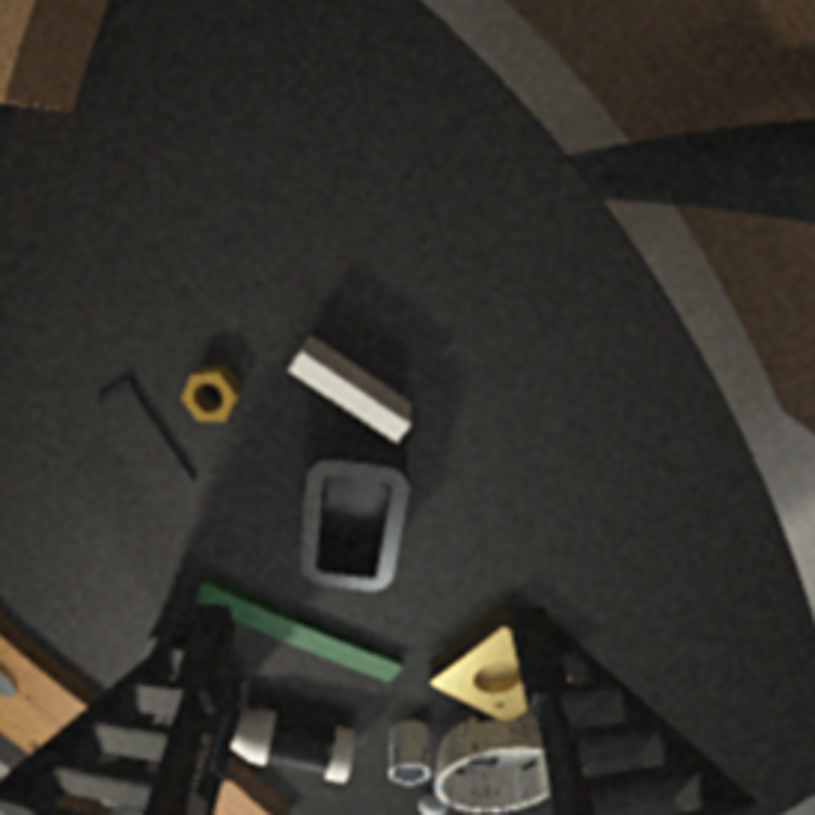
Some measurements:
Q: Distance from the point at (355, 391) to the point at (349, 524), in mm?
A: 89
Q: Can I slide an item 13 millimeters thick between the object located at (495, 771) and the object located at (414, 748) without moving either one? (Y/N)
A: N
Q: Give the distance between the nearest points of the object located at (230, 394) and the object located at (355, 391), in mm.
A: 36
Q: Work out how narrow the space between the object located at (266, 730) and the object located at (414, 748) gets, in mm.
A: 29
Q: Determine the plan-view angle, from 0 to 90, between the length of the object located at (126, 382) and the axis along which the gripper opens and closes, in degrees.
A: 63
